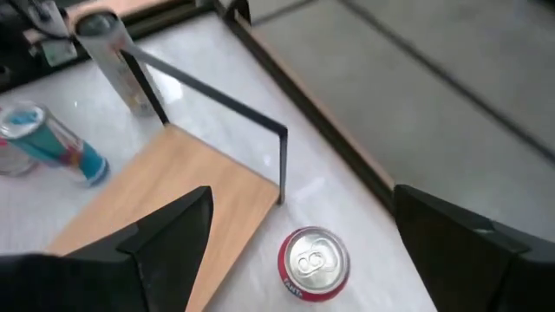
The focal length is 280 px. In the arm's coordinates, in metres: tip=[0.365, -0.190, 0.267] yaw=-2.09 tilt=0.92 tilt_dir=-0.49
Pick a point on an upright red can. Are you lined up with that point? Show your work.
Upright red can: at (313, 260)
Spot straight below the gripper: (297, 273)
Gap right in the picture: about 0.014 m
Gap up in the picture: about 0.010 m
Picture right, in the arm's axes = (cos(yaw), sin(yaw)) = (cos(-2.09), sin(-2.09)) = (-0.496, -0.868)
Picture up, in the arm's axes = (-sin(yaw), cos(yaw)) = (0.868, -0.496)
Move = gap right * picture right + gap up * picture up = 0.014 * (-0.496, -0.868) + 0.010 * (0.868, -0.496) = (0.002, -0.017) m
Target = tip + move = (0.365, -0.190) + (0.002, -0.017) = (0.367, -0.207) m
Distance to move = sqrt(0.002^2 + (-0.017)^2) = 0.017 m
Lined up (within 0.02 m)? 0.017 < 0.02, so yes
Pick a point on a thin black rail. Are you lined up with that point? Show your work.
Thin black rail: at (208, 87)
Spot straight below the gripper: (297, 273)
Gap right in the picture: about -0.080 m
Gap up in the picture: about 0.155 m
Picture right, in the arm's axes = (cos(yaw), sin(yaw)) = (cos(-2.09), sin(-2.09)) = (-0.496, -0.868)
Picture up, in the arm's axes = (-sin(yaw), cos(yaw)) = (0.868, -0.496)
Move = gap right * picture right + gap up * picture up = -0.080 * (-0.496, -0.868) + 0.155 * (0.868, -0.496) = (0.174, -0.007) m
Target = tip + move = (0.365, -0.190) + (0.174, -0.007) = (0.539, -0.197) m
Distance to move = sqrt(0.174^2 + (-0.007)^2) = 0.174 m
Lined up (within 0.02 m)? 0.174 >= 0.02, so no
